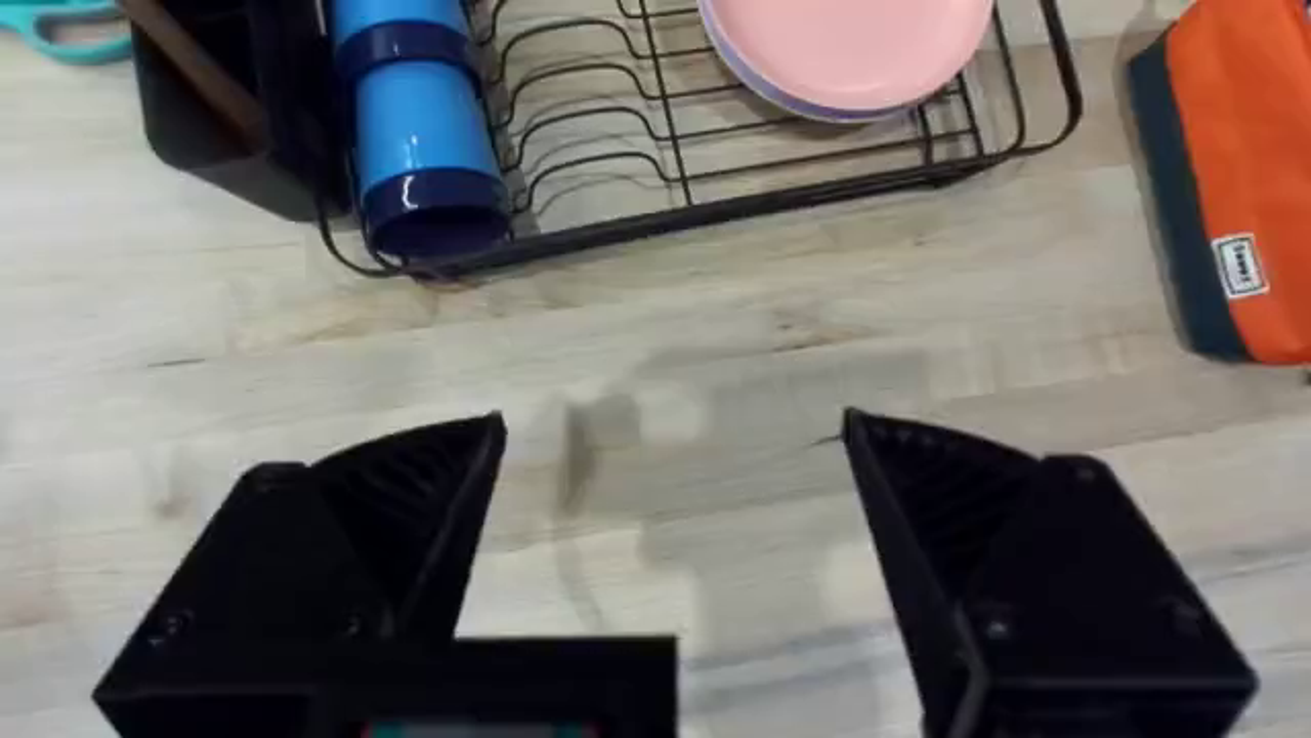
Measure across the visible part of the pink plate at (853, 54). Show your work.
Actual size ≈ 13.7 cm
Edges: (734, 55), (971, 55)
Size in the image = 971 - 734 = 237 px
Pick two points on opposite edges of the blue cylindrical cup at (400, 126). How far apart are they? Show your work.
Actual size ≈ 6.4 cm
Edges: (356, 134), (482, 114)
Size in the image = √((482 - 356)² + (134 - 114)²) = 128 px
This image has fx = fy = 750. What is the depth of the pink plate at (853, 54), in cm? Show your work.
Distance = focal length · actual size / size in the image = 750 · 13.7 / 237 = 43.4 cm
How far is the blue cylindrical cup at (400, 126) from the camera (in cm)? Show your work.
Distance = focal length · actual size / size in the image = 750 · 6.4 / 128 = 37.5 cm
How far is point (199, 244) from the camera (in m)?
0.448
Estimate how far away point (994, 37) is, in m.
0.499
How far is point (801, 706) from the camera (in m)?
0.441
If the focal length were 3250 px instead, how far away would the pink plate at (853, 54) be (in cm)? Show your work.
Distance = focal length · actual size / size in the image = 3250 · 13.7 / 237 = 187.9 cm
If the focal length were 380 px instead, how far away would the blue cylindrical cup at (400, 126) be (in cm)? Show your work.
Distance = focal length · actual size / size in the image = 380 · 6.4 / 128 = 19.0 cm
